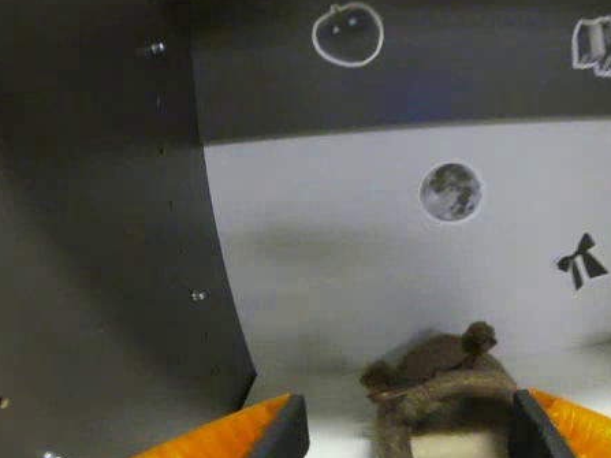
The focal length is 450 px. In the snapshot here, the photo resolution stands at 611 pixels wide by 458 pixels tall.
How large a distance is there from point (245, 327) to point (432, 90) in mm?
229

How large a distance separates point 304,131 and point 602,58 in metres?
0.198

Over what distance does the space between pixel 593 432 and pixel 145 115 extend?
23.9 centimetres

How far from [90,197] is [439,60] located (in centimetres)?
20.5

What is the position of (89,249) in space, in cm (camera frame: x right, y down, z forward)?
(-9.0, 1.1, 16.5)

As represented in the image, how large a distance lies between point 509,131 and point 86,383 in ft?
0.872

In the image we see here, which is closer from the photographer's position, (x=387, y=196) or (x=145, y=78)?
(x=145, y=78)

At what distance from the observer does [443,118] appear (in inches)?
9.53

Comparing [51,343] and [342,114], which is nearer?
[51,343]

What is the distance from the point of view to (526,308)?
27.3cm

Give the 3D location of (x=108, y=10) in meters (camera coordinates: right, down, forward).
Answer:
(-0.097, -0.107, 0.162)

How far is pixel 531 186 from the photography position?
24.4 centimetres

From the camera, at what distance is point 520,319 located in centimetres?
27.7

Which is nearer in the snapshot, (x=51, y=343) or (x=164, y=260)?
(x=51, y=343)

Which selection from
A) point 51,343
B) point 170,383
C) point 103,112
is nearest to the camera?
point 51,343

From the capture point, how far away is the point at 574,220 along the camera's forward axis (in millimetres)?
245

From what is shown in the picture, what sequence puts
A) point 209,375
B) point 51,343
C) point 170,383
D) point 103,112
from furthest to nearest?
point 209,375 > point 170,383 > point 103,112 > point 51,343

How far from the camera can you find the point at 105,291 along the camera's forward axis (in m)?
0.174

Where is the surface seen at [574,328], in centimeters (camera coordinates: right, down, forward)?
(19.5, 9.0, 27.3)

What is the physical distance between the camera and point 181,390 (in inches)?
8.71

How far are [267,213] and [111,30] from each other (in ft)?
0.530

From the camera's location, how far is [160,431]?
0.626 feet

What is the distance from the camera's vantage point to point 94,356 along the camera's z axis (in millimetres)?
159
